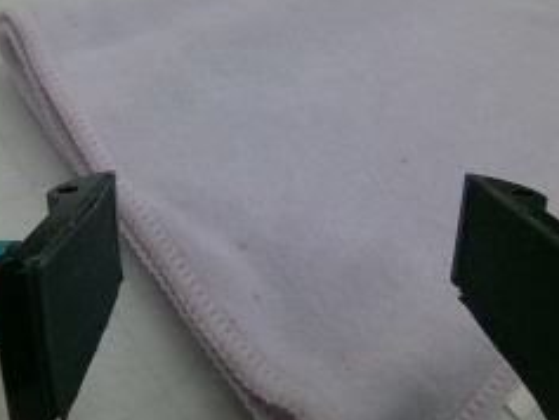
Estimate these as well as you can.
- Would you say the spot at (390, 225) sits under 7 cm away from the camera? (yes/no)
- No.
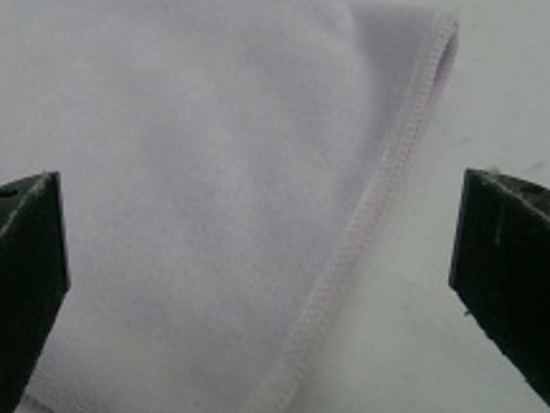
- Would you say the spot at (528, 79) sits under 50 cm away from the camera? (yes/no)
- Yes.
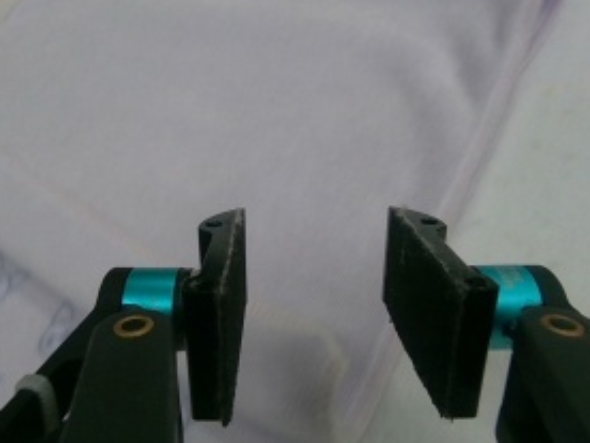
- Would you say the spot at (325, 120) sits under 12 cm away from the camera? (yes/no)
- No.
